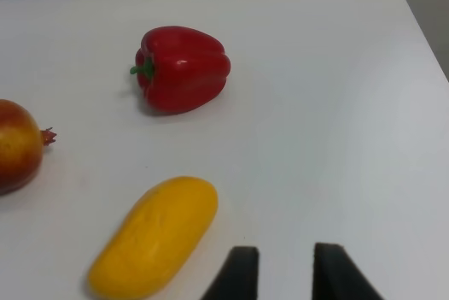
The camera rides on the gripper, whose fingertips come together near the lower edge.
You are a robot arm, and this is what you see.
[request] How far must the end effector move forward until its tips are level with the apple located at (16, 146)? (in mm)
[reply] 302 mm
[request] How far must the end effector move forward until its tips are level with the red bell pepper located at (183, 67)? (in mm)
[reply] 381 mm
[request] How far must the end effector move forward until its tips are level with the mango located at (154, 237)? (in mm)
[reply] 233 mm
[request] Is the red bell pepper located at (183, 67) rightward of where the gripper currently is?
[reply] no
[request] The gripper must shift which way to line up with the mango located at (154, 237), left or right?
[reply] left
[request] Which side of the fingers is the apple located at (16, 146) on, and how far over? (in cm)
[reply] 21.4 cm left
